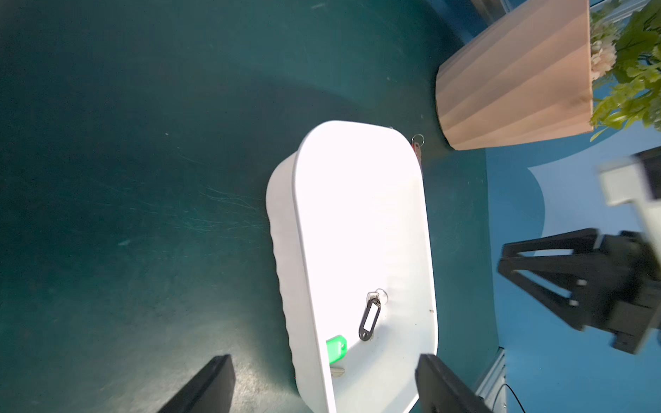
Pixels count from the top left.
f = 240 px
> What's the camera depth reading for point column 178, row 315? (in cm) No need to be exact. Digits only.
15
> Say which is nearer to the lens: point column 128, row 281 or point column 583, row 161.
point column 128, row 281
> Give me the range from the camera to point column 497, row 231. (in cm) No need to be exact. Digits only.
60
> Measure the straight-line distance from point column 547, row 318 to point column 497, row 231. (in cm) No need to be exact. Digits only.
20
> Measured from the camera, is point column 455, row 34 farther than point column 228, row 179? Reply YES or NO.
YES.
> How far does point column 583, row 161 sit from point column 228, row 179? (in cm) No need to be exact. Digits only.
68
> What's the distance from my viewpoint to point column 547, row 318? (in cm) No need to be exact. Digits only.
54
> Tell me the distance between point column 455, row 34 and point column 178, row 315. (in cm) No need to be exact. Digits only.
60
